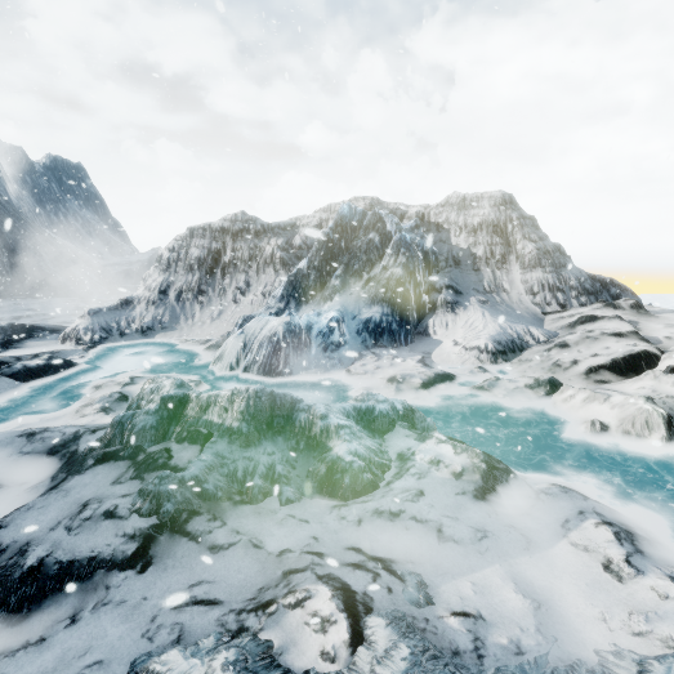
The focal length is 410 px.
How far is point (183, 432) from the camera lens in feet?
20.9

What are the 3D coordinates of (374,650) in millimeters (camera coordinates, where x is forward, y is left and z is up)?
(3198, -293, -2368)

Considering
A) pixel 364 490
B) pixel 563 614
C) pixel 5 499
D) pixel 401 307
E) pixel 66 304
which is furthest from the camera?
pixel 66 304

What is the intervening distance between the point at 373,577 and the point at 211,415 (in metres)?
3.55

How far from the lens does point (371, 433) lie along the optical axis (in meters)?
6.85

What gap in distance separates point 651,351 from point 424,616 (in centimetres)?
836

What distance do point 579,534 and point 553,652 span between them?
160 cm

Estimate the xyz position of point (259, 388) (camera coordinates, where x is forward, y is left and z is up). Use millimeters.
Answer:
(6569, 1189, -794)

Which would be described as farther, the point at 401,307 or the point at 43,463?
the point at 401,307

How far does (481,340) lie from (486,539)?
7861mm

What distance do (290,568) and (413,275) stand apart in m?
12.3

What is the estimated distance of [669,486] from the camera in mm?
5832

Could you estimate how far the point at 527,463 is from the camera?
21.9 feet

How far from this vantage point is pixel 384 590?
151 inches

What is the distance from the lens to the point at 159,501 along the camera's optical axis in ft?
16.3

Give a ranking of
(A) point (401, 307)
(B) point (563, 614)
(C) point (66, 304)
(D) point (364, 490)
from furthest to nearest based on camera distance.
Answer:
(C) point (66, 304) → (A) point (401, 307) → (D) point (364, 490) → (B) point (563, 614)

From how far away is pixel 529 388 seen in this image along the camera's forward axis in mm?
9047

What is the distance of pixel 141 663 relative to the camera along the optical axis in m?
3.35

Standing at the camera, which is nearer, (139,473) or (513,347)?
(139,473)

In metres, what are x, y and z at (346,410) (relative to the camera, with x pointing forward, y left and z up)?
(6.99, -0.17, -1.22)

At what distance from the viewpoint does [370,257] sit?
53.8ft

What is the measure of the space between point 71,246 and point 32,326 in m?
32.3

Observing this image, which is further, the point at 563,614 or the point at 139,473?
the point at 139,473
